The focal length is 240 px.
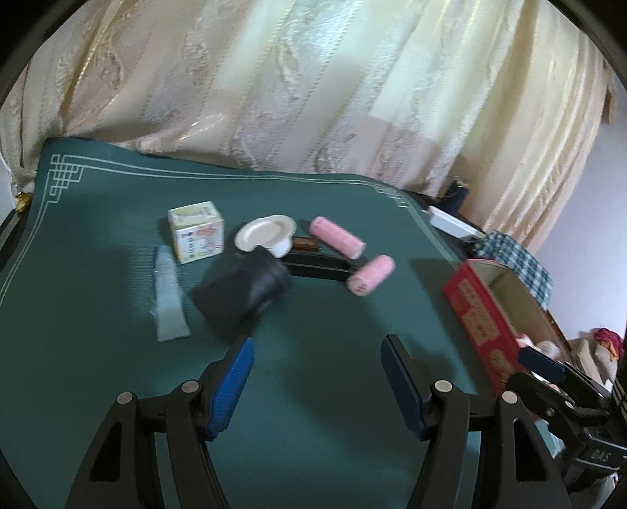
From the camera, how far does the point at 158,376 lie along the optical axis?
0.482 feet

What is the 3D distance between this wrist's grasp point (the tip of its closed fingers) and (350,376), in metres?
0.090

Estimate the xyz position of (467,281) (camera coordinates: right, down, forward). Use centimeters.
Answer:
(19.9, 0.8, 27.5)

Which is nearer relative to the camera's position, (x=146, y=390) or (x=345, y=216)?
(x=146, y=390)

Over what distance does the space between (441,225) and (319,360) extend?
1.437ft

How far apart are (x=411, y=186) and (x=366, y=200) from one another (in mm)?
249

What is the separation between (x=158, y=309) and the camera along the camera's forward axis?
17.8cm

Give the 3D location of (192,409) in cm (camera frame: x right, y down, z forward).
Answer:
(-4.1, 4.4, 6.2)

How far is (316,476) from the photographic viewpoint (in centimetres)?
12.9

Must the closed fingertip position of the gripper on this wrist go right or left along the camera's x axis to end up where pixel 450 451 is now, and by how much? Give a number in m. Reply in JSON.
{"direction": "right", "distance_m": 0.035}

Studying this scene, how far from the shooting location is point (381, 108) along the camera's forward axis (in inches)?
15.44

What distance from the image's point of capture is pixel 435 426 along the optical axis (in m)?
0.058

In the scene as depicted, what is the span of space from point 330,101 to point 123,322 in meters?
0.414

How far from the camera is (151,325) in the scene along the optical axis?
0.173m

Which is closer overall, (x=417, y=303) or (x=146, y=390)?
(x=146, y=390)

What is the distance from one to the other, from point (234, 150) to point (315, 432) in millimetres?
399

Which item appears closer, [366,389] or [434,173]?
[366,389]

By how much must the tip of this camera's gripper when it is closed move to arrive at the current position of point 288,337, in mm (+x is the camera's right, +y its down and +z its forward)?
(-25, 21, 79)

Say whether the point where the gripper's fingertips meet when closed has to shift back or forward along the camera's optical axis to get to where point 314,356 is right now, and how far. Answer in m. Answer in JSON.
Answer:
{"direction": "forward", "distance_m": 0.072}

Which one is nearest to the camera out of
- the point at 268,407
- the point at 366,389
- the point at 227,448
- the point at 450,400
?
the point at 450,400

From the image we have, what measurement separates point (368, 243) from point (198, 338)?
0.263 metres

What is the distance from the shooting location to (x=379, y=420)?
0.564ft

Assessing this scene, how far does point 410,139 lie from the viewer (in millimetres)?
478

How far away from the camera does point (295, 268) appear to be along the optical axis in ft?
0.838

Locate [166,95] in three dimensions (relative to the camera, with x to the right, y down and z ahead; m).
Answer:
(-0.213, -0.255, 0.219)

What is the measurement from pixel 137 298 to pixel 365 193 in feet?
1.411

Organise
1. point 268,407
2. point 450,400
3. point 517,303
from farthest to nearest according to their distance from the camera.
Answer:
point 517,303 > point 268,407 > point 450,400
